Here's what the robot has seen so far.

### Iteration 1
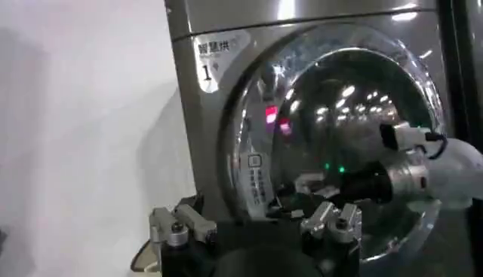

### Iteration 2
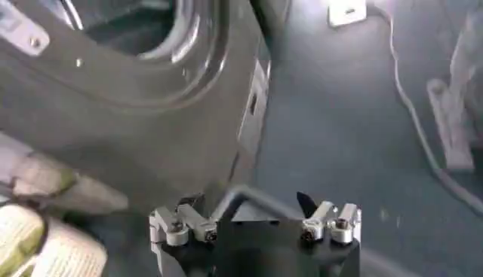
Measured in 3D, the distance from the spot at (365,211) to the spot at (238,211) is 296 mm.
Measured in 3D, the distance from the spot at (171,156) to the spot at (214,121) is 139 mm.
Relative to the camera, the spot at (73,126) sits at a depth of 327 mm.
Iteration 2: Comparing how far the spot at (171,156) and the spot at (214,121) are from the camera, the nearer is the spot at (171,156).
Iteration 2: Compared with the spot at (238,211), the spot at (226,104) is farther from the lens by 160 mm.
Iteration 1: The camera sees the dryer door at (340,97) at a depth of 544 mm.
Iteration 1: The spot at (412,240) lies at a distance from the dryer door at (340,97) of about 338 mm.
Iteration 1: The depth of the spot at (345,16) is 589 mm.
